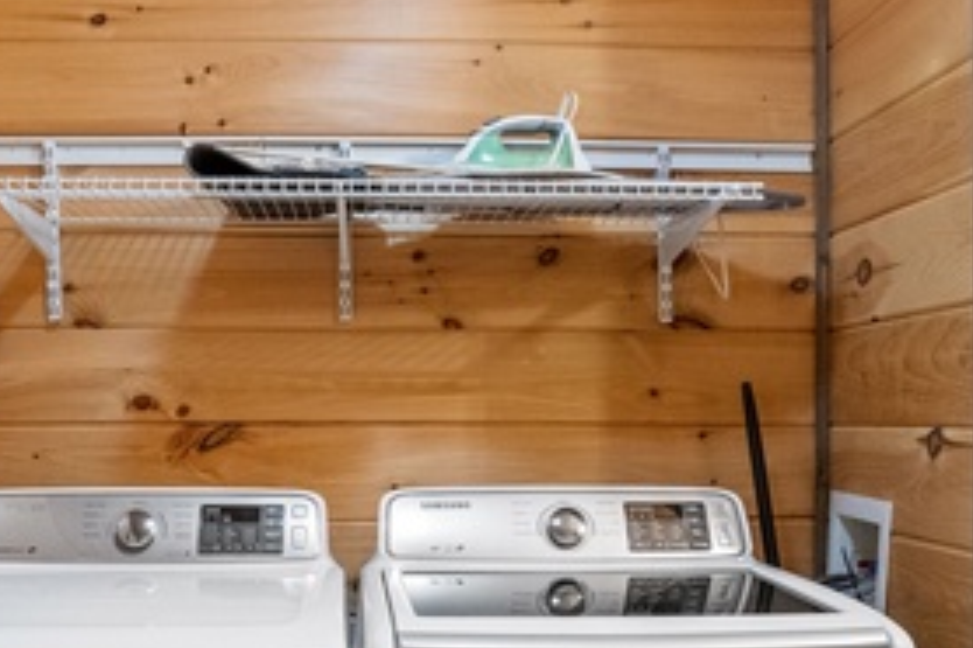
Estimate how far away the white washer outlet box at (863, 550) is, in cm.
160.4
